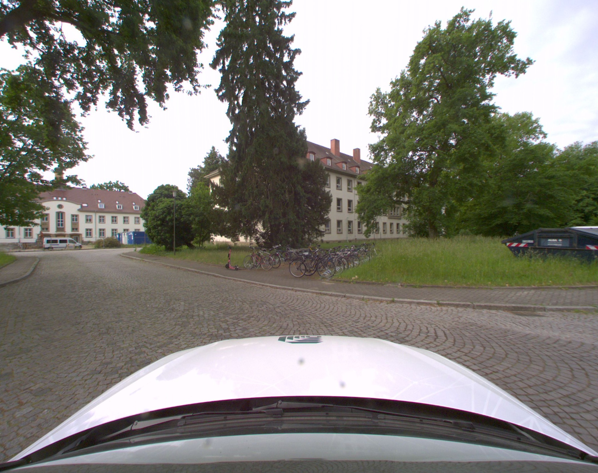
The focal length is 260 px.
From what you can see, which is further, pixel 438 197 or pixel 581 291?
pixel 438 197

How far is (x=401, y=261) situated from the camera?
31.5 ft

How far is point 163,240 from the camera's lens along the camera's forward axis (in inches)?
955

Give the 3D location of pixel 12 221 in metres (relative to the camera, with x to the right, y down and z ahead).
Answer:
(-30.21, -1.55, 27.45)

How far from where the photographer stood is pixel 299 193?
750 inches

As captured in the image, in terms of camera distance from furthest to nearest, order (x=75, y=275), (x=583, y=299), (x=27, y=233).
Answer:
(x=27, y=233)
(x=75, y=275)
(x=583, y=299)

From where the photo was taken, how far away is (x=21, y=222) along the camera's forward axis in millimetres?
25492

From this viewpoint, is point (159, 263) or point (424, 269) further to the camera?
point (159, 263)

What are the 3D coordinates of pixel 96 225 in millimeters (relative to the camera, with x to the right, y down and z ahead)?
(-57271, -2959, 74003)

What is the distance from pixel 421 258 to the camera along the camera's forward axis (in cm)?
961

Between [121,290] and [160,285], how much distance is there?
1.14m

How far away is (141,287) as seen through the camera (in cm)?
873

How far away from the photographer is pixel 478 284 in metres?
7.87

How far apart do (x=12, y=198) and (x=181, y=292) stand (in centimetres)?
3344

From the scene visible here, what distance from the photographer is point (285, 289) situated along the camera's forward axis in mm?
8441

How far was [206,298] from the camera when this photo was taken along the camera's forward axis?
275 inches

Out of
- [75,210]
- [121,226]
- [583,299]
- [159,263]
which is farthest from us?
[121,226]

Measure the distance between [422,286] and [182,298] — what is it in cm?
694

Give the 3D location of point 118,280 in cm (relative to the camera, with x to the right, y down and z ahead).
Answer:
(-723, 173, 1051)

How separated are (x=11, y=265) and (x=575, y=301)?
94.0ft

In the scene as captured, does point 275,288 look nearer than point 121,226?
Yes

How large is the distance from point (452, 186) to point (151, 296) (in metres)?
25.9

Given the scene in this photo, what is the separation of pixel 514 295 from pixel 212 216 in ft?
69.3
